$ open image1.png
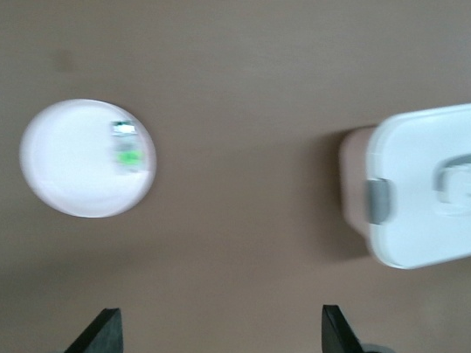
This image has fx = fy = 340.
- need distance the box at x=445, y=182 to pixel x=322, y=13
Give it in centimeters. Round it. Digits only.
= 34
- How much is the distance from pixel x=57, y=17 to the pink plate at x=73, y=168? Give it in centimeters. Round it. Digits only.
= 23
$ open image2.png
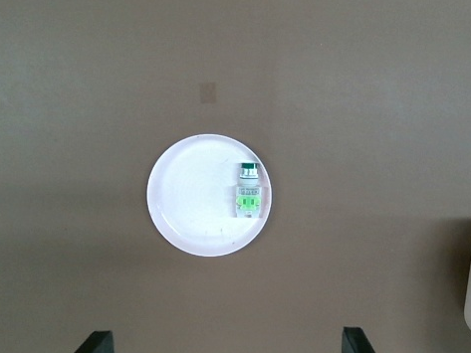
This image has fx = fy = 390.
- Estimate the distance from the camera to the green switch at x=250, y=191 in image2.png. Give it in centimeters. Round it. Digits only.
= 56
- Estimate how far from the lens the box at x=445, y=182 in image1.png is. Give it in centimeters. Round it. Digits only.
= 49
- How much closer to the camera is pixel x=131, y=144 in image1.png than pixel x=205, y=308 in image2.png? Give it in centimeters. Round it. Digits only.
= 8
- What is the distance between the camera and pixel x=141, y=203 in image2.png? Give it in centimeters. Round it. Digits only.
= 60
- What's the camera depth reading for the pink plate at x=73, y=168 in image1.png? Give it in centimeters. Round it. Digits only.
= 54
